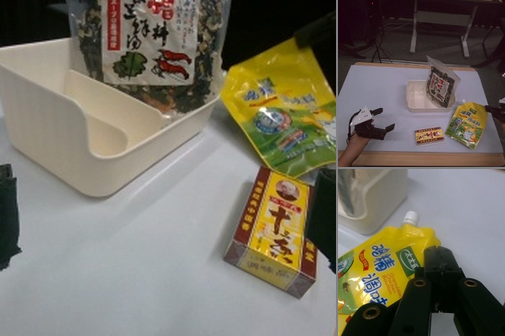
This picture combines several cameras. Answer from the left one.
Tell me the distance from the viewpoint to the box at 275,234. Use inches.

9.4 in

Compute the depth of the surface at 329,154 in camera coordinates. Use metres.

0.361 m

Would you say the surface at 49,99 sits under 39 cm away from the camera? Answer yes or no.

Yes

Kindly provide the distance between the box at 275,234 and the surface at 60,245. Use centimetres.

16.0 cm

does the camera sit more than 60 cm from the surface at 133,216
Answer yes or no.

No

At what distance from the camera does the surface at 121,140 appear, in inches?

9.6 in

